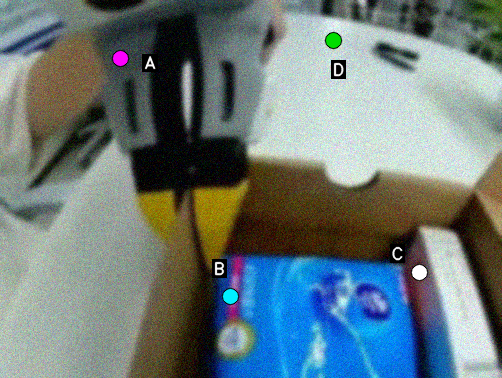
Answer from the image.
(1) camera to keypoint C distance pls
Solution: 5.9 inches
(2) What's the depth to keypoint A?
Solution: 5.2 inches
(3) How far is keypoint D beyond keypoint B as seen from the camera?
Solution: 29.0 inches
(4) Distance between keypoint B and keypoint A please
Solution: 4.7 inches
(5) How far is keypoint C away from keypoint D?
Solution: 34.6 inches
